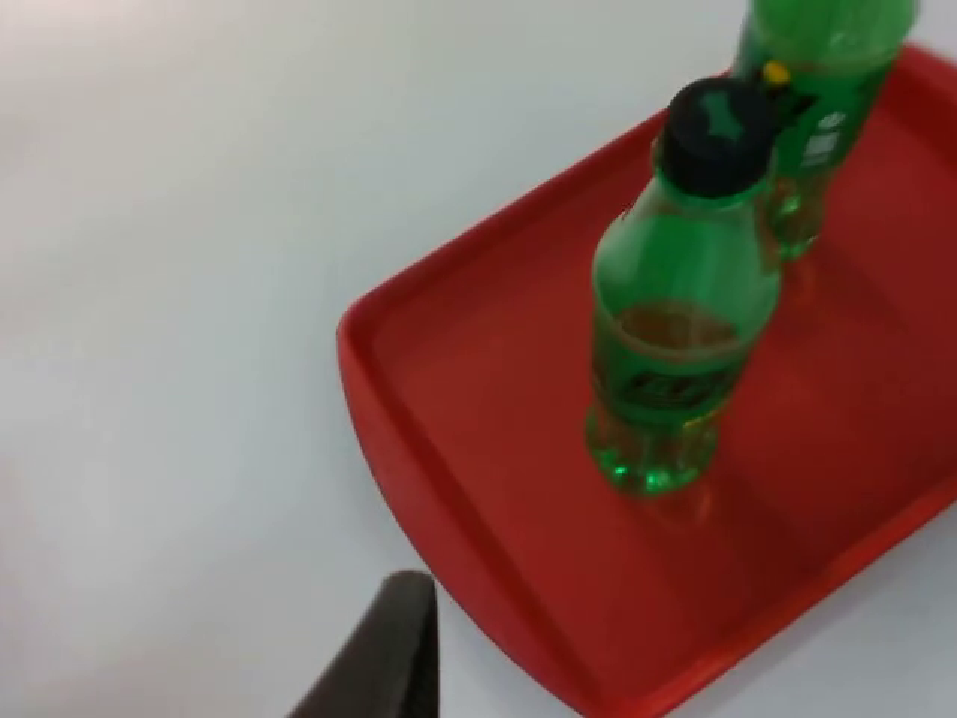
Prompt: the dark cap, width
(Unit: inches)
Response: Edge to edge, the dark cap spans 1.1 inches.

Prompt: I'd like the distance from the camera to the tray. (Unit: inches)
Response: Measured from the camera, the tray is 16.7 inches away.

Prompt: Tell me how far into the scene the dark cap sits, measured from the camera. (Unit: inches)
Response: The distance from the camera to the dark cap is 9.3 inches.

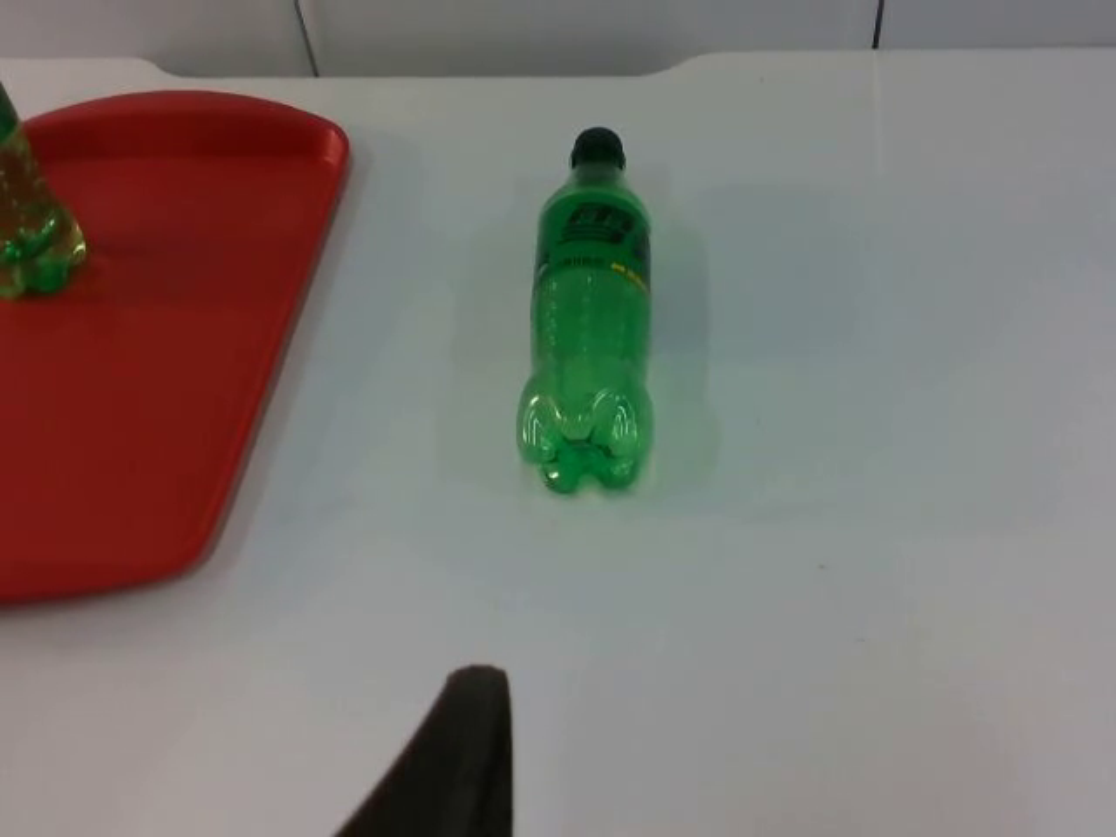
Prompt: the bottle seen at x=583, y=405, width
(Unit: inches)
Response: Edge to edge, the bottle seen at x=583, y=405 spans 2.2 inches.

Prompt: I'd like the distance from the camera to the bottle seen at x=583, y=405. (Unit: inches)
Response: Measured from the camera, the bottle seen at x=583, y=405 is 18.1 inches away.

Prompt: Tell me how far into the scene the tray sits, measured from the camera. (Unit: inches)
Response: The distance from the camera to the tray is 22.3 inches.

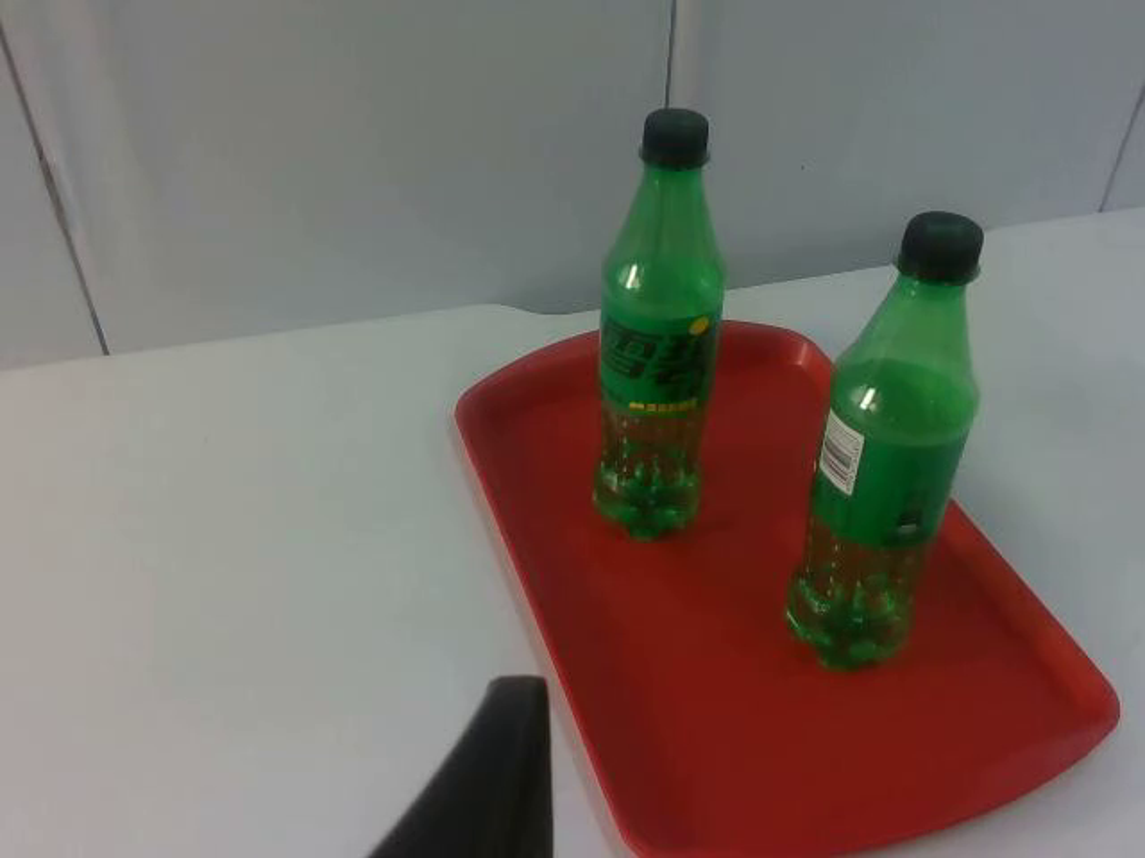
Prompt: I'd like the distance from the camera to the dark cap seen at x=673, y=143. (Unit: inches)
Response: Measured from the camera, the dark cap seen at x=673, y=143 is 18.8 inches away.

Prompt: Tell me how far into the scene the tray sits, measured from the camera. (Unit: inches)
Response: The distance from the camera to the tray is 20.5 inches.

